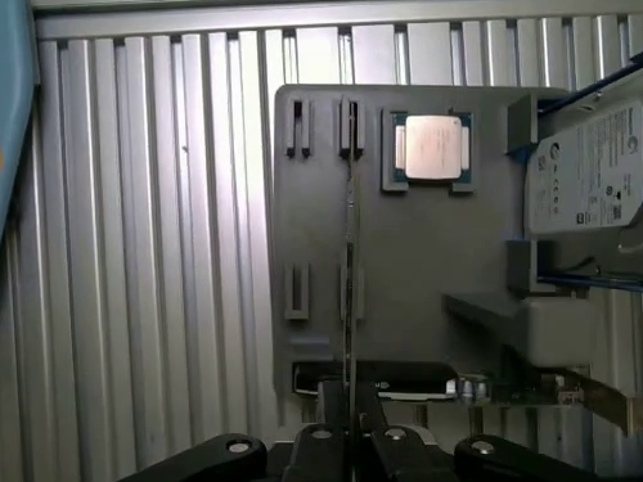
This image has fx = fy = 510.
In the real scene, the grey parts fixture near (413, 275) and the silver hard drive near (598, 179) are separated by 12.9cm, point to point.
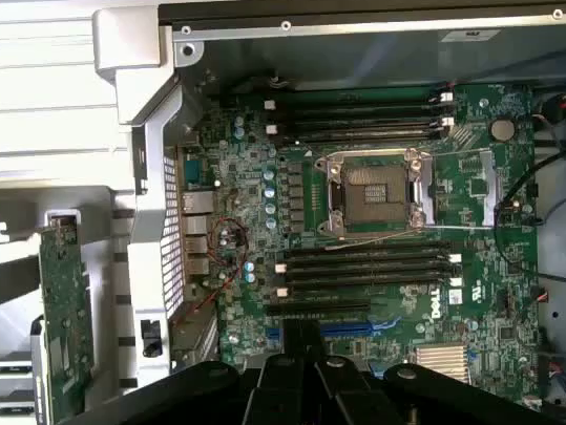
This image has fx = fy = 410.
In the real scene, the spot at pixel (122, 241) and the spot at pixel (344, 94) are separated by 24.0cm, point to point.
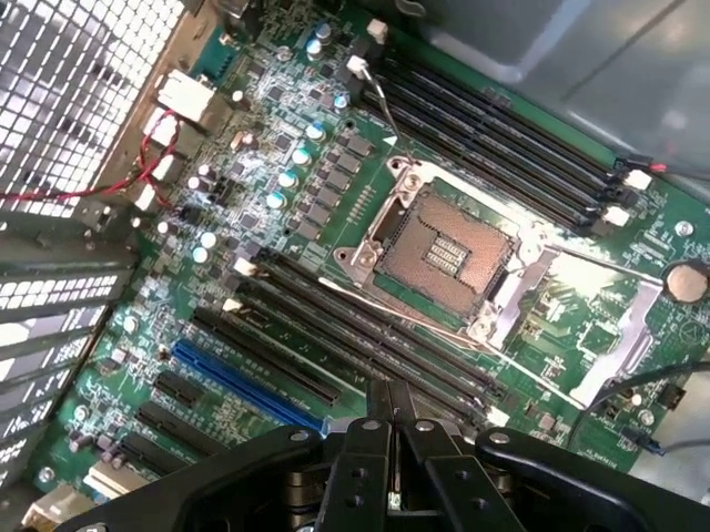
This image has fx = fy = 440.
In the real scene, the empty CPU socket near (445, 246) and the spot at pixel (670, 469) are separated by 16.6cm, point to point.
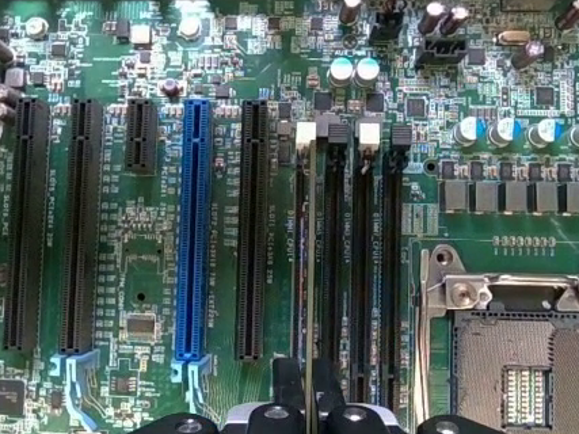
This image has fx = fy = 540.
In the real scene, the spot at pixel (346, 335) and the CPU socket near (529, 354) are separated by 6.4cm, point to point.
